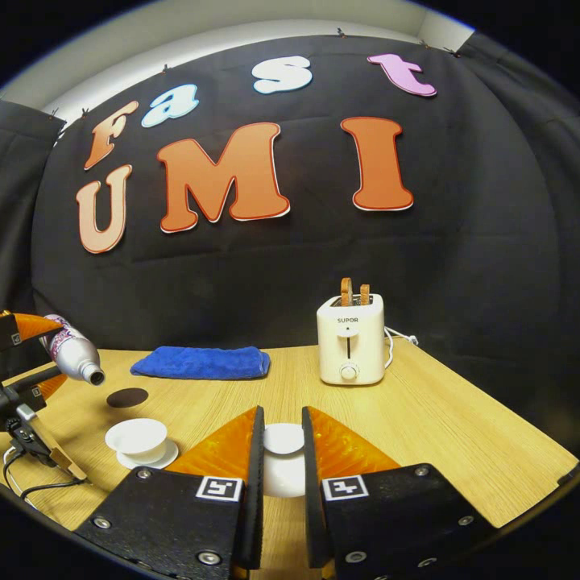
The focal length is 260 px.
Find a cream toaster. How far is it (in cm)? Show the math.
Position in the image: (350, 338)
Edges: (317, 334), (385, 331)
Apparent size = √((385 − 317)² + (334 − 331)²) = 68 px
Real size ≈ 11.7 cm
Depth = focal length × real size ÷ apparent size = 260 × 11.7 ÷ 68 = 44.7 cm
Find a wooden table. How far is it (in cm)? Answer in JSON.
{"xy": [446, 435], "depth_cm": 22.7}
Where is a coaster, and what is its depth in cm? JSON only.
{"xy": [127, 398], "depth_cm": 43.2}
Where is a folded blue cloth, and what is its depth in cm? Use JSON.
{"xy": [201, 363], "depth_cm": 58.0}
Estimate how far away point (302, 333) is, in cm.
66.7
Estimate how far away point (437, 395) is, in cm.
32.5
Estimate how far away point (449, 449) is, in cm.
20.0
